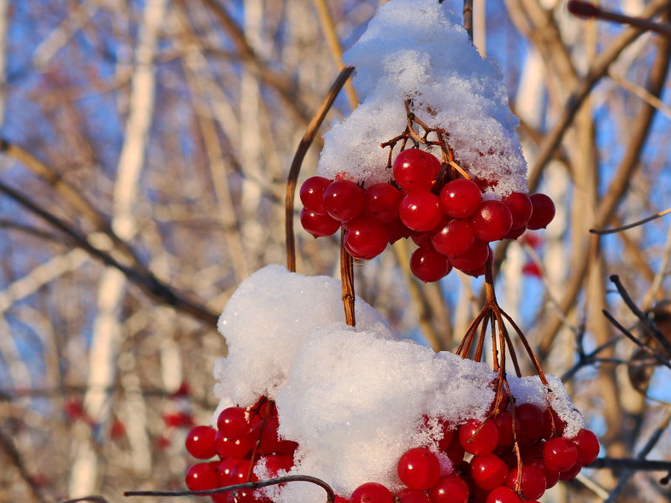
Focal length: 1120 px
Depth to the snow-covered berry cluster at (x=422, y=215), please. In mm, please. around 216 millimetres
